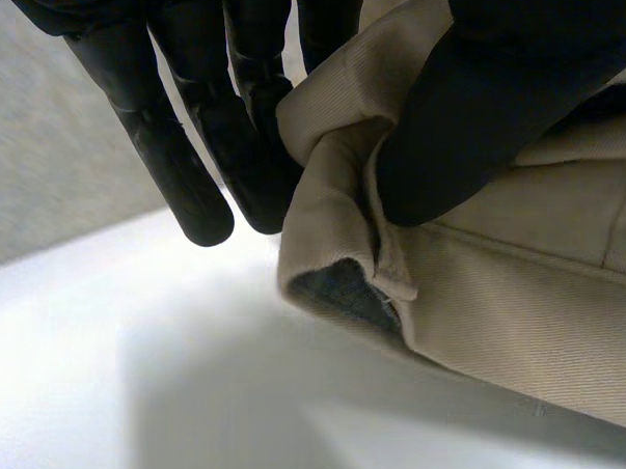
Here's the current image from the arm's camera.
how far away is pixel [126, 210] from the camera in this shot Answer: 49.1 cm
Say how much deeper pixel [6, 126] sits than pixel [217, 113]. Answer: 29.5 cm
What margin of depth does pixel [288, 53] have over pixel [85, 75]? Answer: 10.5 cm
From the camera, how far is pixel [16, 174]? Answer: 43.0 cm
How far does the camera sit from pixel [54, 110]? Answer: 43.5 cm
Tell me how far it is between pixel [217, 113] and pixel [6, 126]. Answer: 41.8 cm
